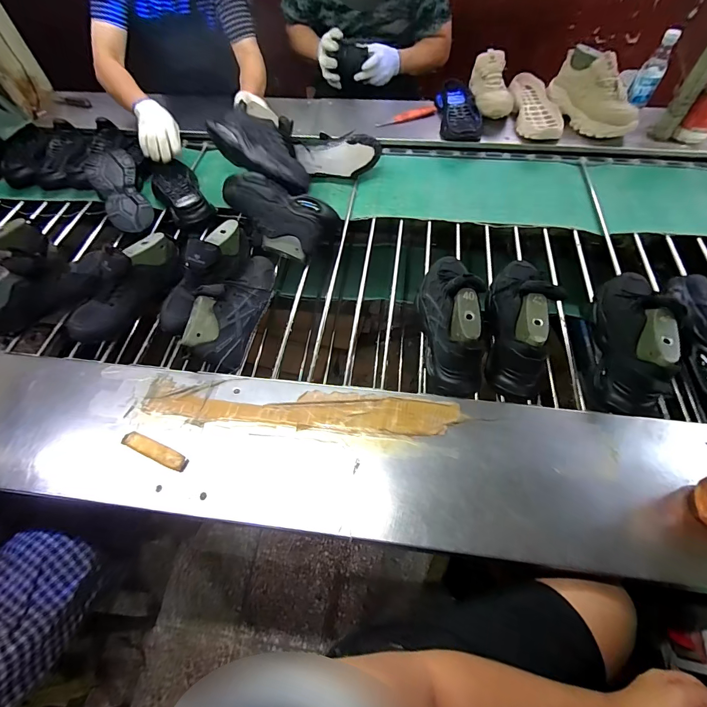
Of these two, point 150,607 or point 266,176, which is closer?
point 266,176

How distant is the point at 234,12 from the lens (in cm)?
124.8

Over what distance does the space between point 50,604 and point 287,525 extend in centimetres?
49.8

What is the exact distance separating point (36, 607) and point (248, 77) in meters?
1.47

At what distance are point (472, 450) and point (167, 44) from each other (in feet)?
5.36

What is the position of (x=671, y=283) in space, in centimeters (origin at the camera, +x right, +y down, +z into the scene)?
(65.8, -14.5, 76.5)

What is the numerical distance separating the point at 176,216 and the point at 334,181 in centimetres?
45.7

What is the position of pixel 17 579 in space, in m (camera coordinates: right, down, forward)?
(-0.603, 0.404, 0.662)

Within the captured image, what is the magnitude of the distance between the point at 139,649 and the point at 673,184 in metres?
2.08

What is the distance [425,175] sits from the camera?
3.484 ft

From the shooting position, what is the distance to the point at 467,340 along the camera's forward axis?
593 millimetres

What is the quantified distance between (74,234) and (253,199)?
562 mm

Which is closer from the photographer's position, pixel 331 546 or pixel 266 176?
pixel 266 176

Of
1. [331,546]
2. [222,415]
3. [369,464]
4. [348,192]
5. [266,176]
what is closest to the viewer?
[369,464]

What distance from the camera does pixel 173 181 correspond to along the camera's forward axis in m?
1.08

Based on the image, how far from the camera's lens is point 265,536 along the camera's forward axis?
48.89 inches

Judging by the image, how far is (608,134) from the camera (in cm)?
109.5

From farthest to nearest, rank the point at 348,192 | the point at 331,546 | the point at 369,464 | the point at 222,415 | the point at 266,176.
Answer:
the point at 331,546 > the point at 348,192 > the point at 266,176 > the point at 222,415 > the point at 369,464

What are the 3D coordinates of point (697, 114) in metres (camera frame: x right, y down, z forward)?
(0.979, -0.680, 1.049)

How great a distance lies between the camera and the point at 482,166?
43.54 inches

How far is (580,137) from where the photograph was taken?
3.730 feet

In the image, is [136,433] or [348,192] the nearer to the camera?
[136,433]

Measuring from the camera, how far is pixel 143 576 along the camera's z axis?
1188mm
